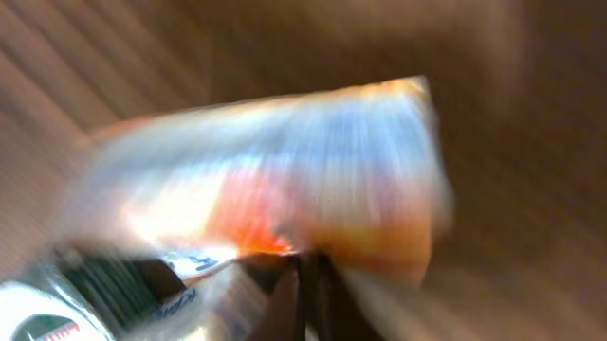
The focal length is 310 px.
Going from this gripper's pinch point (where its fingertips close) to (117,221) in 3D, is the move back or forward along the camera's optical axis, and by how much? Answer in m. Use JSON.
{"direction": "forward", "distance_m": 0.024}

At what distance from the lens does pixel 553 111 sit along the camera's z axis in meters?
0.086

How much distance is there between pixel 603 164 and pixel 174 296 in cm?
14.6

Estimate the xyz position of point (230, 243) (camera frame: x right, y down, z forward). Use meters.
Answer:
(-0.023, 0.025, 0.104)

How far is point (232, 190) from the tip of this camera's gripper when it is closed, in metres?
0.036

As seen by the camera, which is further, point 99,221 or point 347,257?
point 99,221

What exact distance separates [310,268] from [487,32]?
0.084m

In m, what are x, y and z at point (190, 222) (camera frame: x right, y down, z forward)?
(-0.039, 0.019, 0.108)

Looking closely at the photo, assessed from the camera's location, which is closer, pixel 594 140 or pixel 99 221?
pixel 594 140

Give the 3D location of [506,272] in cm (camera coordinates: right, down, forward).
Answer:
(6.5, 3.2, 9.6)

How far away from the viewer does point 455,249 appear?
0.321ft

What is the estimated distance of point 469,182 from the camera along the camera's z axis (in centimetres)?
9.4

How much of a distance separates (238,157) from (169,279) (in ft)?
0.189

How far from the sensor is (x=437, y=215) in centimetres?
9.5

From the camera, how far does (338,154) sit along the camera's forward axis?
0.093 metres

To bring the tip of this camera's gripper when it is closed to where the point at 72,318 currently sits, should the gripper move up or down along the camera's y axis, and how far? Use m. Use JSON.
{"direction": "down", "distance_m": 0.019}

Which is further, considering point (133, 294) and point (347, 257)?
point (133, 294)

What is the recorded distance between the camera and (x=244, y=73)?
102 mm

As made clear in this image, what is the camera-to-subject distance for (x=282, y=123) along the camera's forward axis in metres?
0.097

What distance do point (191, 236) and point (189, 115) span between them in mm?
43

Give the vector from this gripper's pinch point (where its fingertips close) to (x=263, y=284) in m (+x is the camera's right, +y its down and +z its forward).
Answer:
(-0.012, 0.003, 0.005)

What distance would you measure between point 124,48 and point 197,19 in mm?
30

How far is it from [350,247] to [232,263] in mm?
42

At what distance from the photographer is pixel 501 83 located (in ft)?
0.287

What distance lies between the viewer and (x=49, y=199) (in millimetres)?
127
